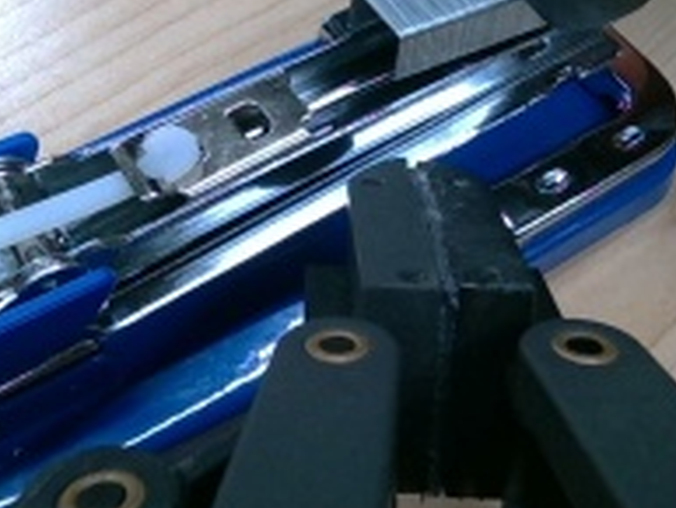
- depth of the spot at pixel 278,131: 4.2 inches
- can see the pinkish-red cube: nope
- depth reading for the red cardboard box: not visible
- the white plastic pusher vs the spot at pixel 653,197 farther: the spot at pixel 653,197
